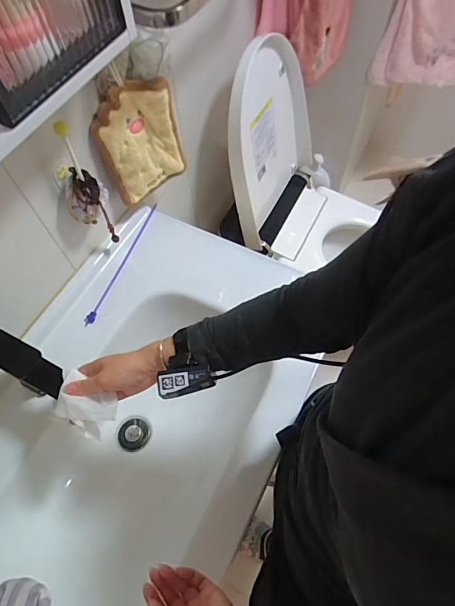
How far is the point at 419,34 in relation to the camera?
123.8 cm

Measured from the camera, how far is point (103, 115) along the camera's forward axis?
633 mm

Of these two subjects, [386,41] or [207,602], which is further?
[386,41]

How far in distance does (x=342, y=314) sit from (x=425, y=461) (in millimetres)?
216

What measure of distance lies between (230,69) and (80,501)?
1236 millimetres

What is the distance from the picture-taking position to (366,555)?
24.2 centimetres

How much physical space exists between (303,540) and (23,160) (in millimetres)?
600

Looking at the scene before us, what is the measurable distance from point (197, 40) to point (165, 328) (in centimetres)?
80.8

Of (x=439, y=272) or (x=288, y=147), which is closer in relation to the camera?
(x=439, y=272)

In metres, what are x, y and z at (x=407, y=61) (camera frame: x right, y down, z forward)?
(0.591, -0.794, 1.305)

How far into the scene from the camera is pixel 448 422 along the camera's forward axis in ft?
0.70

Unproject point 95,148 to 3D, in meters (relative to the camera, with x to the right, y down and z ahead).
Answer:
(-0.224, -0.264, 0.678)

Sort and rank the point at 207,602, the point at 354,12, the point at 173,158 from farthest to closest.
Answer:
1. the point at 354,12
2. the point at 173,158
3. the point at 207,602

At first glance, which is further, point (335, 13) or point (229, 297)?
point (335, 13)

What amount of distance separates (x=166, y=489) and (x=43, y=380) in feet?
1.08

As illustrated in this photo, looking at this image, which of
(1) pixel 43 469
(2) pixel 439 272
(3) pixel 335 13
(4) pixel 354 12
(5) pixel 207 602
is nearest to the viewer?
(2) pixel 439 272

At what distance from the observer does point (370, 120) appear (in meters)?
1.76

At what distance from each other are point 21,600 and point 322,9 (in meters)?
1.34

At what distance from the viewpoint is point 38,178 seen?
0.59m

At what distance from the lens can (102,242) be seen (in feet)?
2.52

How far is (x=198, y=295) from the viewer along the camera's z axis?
75.7 cm

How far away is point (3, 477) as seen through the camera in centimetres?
65.1

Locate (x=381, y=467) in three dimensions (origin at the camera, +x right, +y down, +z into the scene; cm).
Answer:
(9.0, 9.7, 23.4)
